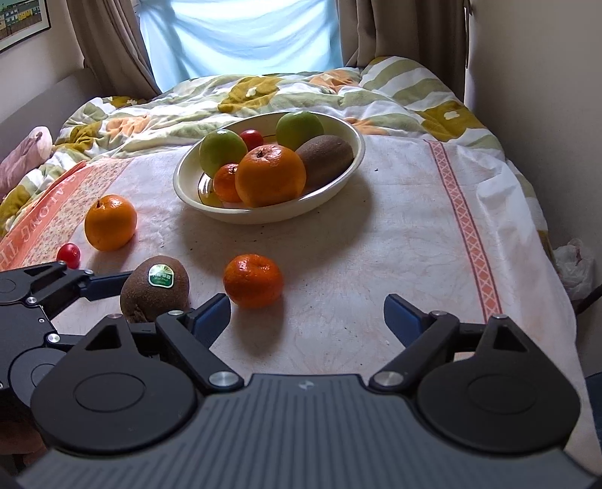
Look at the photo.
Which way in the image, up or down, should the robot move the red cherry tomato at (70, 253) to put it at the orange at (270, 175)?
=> up
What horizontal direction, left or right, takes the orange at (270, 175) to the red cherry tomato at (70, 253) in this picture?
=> left
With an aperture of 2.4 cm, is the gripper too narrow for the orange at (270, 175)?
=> yes
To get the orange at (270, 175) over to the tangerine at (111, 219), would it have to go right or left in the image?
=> left
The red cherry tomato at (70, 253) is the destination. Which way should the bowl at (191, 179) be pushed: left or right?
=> left
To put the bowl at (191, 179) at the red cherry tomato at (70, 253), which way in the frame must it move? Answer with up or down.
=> down
